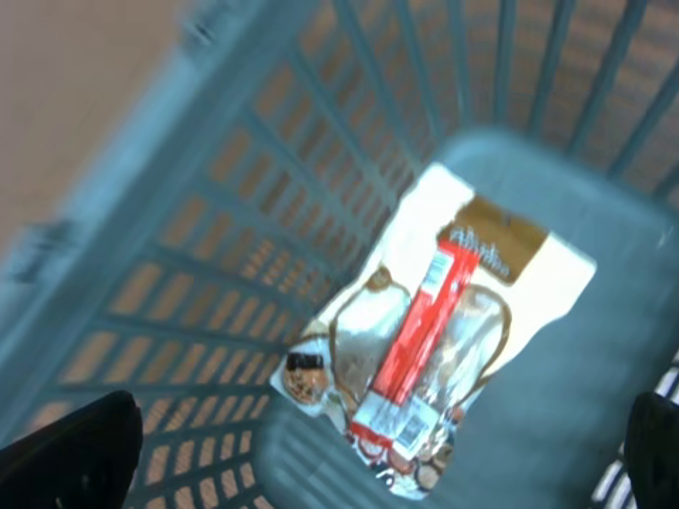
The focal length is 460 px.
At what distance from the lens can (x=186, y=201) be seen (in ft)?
0.676

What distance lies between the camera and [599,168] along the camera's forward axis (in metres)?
0.337

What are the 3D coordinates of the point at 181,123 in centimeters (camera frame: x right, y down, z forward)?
(-6.1, -5.1, 18.4)

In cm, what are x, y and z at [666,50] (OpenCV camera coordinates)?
(16.7, -10.5, 22.0)

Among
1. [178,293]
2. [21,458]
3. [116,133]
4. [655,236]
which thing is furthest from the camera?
[655,236]

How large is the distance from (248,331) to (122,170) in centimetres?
15.1

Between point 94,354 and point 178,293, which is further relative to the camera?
point 178,293

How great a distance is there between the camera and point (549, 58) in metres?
0.277

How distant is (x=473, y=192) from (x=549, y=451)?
8.20 inches

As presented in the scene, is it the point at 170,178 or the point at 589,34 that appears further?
the point at 589,34

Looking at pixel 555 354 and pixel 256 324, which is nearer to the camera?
pixel 256 324

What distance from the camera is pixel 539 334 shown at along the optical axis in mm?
340

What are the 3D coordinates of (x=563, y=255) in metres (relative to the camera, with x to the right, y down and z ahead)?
(0.176, 0.001, 0.346)

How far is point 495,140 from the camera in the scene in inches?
15.02

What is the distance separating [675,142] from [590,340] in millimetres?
149

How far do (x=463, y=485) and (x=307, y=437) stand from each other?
4.96 inches

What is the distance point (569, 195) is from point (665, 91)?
12.8 cm

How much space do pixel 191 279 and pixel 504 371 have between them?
23.9 cm

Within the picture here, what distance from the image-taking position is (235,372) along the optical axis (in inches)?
12.48

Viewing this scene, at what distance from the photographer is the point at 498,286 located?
339mm

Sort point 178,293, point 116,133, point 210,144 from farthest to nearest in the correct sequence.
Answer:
1. point 178,293
2. point 210,144
3. point 116,133

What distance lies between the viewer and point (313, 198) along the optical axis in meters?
0.282

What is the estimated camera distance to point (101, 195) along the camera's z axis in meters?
0.178
